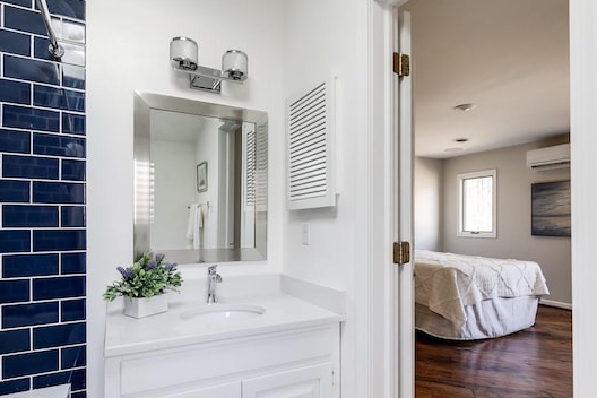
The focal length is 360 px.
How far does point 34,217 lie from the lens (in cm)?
142

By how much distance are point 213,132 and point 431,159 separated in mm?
5946

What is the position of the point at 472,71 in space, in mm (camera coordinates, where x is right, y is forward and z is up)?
(1468, 3261, 1080)

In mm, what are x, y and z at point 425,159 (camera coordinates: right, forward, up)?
(2375, 7086, 725)

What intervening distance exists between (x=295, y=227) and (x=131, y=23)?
1320mm

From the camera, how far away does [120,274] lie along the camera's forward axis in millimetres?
1642

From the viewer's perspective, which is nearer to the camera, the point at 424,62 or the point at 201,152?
the point at 201,152

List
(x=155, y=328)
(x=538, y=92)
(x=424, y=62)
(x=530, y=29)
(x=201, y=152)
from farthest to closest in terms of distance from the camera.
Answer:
1. (x=538, y=92)
2. (x=424, y=62)
3. (x=530, y=29)
4. (x=201, y=152)
5. (x=155, y=328)

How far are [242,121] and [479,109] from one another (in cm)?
328

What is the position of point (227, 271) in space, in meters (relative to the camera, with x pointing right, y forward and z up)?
(-0.39, 1.98, -0.40)

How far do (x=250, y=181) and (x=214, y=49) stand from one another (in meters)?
0.75

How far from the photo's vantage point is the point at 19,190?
4.59 ft

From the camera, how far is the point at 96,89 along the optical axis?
1.68 meters

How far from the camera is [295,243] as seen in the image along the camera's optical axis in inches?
78.0

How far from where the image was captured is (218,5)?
2038mm

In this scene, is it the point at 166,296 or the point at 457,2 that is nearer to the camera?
the point at 166,296

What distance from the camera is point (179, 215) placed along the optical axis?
6.11ft

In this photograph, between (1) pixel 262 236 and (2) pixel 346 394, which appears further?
(1) pixel 262 236

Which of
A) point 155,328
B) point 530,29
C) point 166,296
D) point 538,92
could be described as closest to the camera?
point 155,328

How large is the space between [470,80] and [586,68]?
2892 mm

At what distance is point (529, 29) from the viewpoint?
2594 mm

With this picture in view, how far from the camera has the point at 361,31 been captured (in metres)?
1.52

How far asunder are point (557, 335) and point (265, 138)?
3981mm
